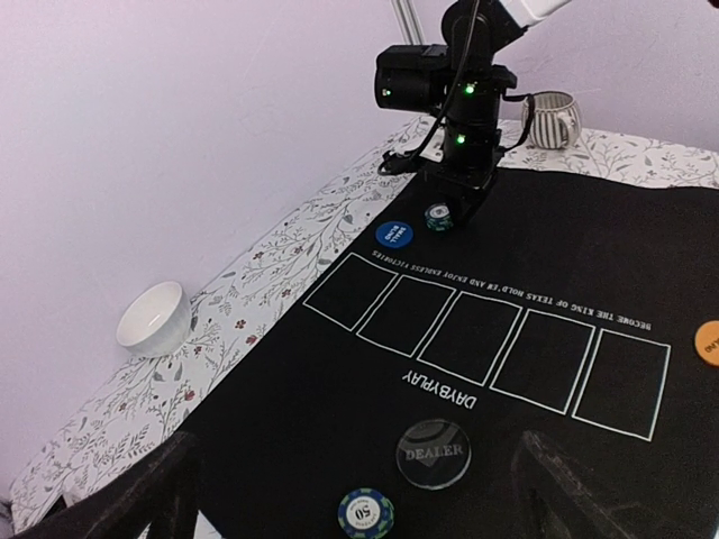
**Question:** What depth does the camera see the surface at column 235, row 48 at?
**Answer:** Estimated at 20.0 inches.

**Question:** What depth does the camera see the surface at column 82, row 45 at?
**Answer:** Estimated at 14.0 inches.

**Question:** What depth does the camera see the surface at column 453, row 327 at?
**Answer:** Estimated at 14.5 inches.

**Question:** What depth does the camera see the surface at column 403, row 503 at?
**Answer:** Estimated at 10.0 inches.

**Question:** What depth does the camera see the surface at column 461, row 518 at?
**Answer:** Estimated at 9.1 inches.

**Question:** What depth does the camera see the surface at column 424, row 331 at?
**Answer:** Estimated at 14.8 inches.

